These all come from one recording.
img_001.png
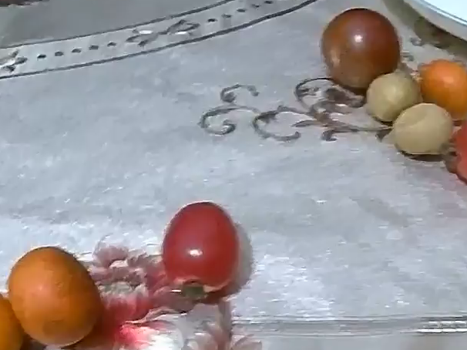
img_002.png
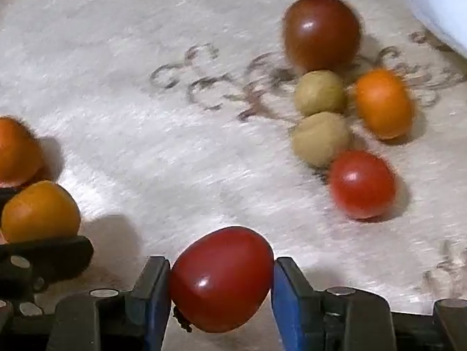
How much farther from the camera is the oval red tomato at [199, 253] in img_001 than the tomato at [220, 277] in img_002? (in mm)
73
